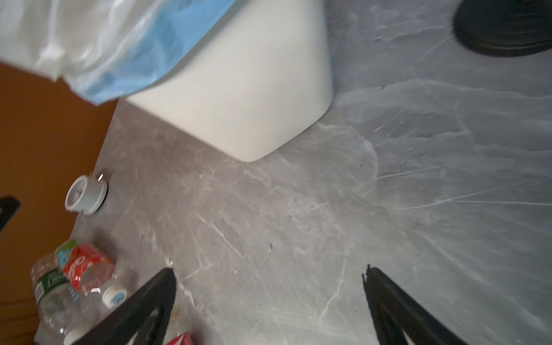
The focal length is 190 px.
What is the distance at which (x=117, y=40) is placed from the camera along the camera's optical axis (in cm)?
10.9

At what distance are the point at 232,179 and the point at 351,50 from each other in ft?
0.932

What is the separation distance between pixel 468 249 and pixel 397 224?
61 mm

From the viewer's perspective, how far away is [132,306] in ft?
0.228

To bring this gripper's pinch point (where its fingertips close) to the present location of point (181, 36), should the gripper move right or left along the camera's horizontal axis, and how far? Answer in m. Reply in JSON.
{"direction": "left", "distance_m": 0.055}

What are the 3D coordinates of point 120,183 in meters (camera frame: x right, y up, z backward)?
(-0.374, -0.039, -0.487)

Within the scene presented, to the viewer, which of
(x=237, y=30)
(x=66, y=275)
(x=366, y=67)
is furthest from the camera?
(x=66, y=275)

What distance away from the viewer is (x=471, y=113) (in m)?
0.223

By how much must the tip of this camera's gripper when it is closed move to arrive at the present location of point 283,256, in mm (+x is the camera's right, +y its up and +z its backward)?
(20, -64, -169)

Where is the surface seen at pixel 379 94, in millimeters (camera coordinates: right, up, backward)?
(157, 96, -274)

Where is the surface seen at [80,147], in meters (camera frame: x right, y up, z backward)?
(-0.582, 0.057, -0.594)

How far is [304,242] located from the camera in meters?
0.257

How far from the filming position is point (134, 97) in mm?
160

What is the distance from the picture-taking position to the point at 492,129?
0.210m

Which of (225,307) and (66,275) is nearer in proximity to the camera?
(225,307)

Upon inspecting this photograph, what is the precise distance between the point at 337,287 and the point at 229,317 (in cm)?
15.7

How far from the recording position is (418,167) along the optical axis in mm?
229

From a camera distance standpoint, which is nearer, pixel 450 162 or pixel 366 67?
pixel 450 162

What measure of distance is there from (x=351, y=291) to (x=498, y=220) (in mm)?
158

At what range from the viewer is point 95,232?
1.542 ft

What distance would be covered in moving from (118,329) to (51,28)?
0.128m

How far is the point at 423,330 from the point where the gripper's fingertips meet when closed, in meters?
0.060

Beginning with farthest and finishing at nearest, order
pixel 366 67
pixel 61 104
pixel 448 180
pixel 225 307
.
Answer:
pixel 61 104 → pixel 366 67 → pixel 225 307 → pixel 448 180

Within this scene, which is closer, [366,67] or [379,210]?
[379,210]

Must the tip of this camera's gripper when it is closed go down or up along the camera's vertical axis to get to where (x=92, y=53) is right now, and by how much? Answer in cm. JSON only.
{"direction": "up", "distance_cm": 11.1}

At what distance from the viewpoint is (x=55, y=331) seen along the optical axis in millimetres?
353

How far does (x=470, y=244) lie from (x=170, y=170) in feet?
1.560
